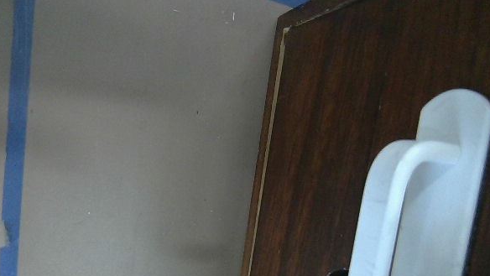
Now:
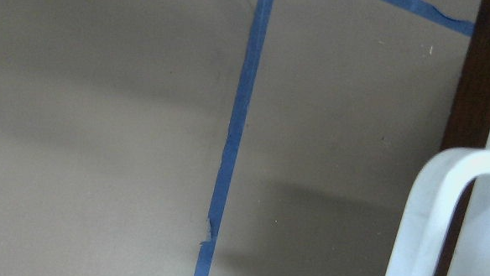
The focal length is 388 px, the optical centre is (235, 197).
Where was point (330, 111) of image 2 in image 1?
[130, 87]
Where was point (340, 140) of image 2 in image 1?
[148, 118]
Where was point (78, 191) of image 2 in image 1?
out of view
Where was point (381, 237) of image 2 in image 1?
[214, 215]
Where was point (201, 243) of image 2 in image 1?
[0, 250]
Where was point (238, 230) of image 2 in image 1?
[44, 228]
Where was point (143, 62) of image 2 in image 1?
out of view
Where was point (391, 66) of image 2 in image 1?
[192, 35]
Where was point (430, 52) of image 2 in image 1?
[234, 18]
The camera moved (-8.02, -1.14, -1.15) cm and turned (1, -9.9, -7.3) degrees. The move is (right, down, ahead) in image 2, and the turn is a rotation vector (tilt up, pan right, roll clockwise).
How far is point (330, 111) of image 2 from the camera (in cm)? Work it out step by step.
Match in image 1: (130, 87)
Lens distortion: small
Corrected for the turn = (130, 87) rotated by (-1, 9.9, 7.3) degrees = (213, 89)
Disparity in x = 213 - 330 = -117 px
Pixels from centre = 213 - 235 = -22 px
Depth = (focal length * move right - pixels from centre * move ahead) / disparity = (388 * (-8.02) - (-22) * (-1.15)) / (-117) = (-3111.76 - 25.3) / (-117) = -3137.06 / (-117) = 26.8 cm
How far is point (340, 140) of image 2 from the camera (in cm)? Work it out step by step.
Match in image 1: (148, 118)
Lens distortion: small
Corrected for the turn = (148, 118) rotated by (-1, 9.9, 7.3) degrees = (226, 121)
Disparity in x = 226 - 340 = -114 px
Pixels from centre = 226 - 235 = -9 px
Depth = (focal length * move right - pixels from centre * move ahead) / disparity = (388 * (-8.02) - (-9) * (-1.15)) / (-114) = (-3111.76 - 10.35) / (-114) = -3122.11 / (-114) = 27.4 cm
